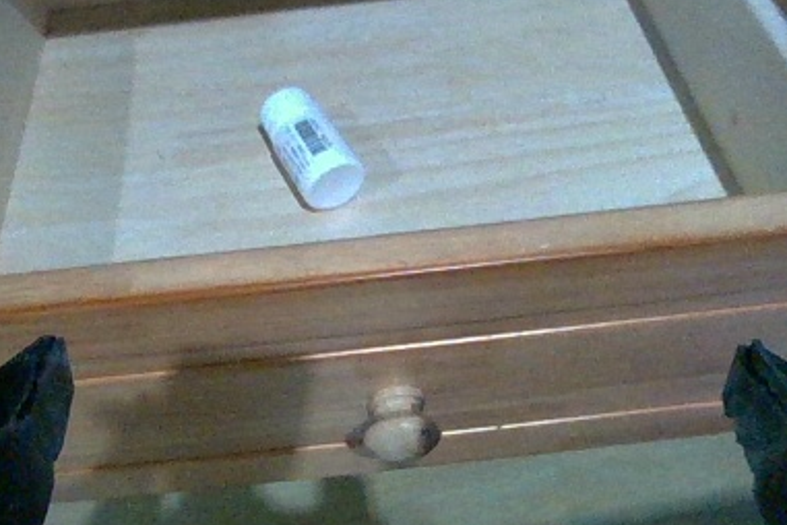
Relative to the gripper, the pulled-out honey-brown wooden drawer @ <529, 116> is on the right.
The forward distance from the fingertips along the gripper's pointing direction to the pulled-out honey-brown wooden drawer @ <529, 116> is 306 millimeters.
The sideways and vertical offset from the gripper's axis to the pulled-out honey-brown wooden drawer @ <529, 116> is 97 millimeters right and 103 millimeters down.
